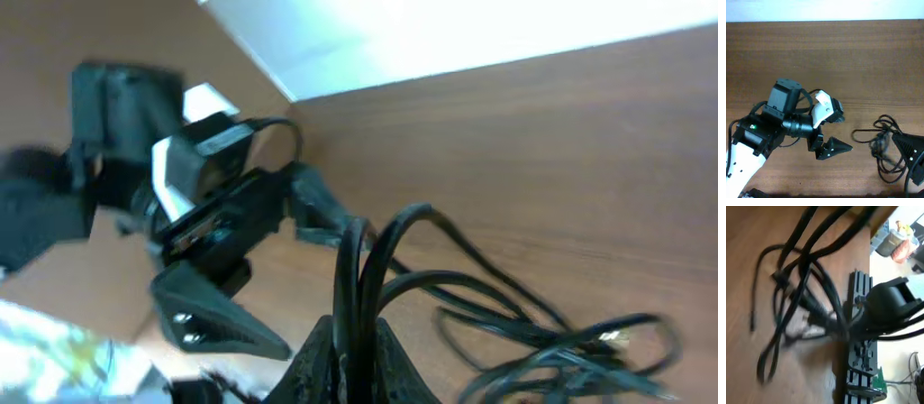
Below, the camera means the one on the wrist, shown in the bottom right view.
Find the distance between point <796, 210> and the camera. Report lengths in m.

0.667 m

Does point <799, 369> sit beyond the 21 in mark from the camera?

no

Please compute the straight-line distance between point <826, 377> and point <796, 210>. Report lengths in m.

0.529 m

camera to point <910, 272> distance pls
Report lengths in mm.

2587 mm

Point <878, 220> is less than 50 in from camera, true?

yes

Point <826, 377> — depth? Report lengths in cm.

40.4 cm

